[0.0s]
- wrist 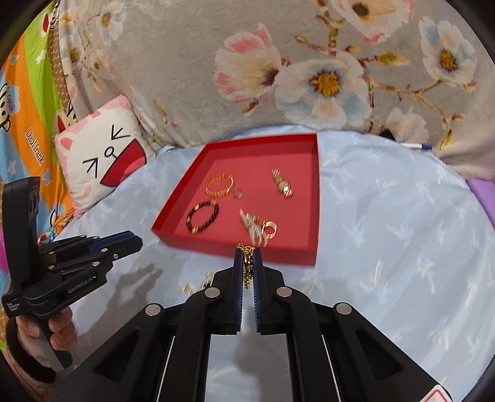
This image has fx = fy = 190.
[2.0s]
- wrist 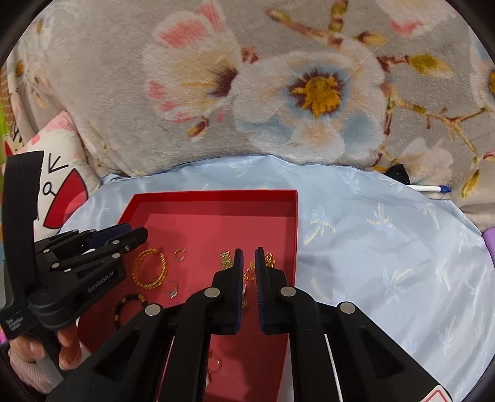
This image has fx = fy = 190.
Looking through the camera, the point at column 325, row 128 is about 24.1 centimeters away.
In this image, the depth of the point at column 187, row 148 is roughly 34.3 centimeters.
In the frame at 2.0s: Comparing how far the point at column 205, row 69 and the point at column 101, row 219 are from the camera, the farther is the point at column 101, row 219.
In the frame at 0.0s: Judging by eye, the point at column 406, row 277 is 17.0 centimeters from the camera.
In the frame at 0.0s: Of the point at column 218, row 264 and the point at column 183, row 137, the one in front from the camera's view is the point at column 218, row 264.
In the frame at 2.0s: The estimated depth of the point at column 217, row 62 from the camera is 19.1 centimeters.
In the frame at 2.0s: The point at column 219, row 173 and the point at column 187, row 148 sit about 9.1 centimeters from each other.
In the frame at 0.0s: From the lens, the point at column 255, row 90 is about 39.5 centimeters away.
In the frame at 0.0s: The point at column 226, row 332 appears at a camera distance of 6.6 centimeters.
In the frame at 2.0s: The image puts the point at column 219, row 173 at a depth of 32.3 centimeters.
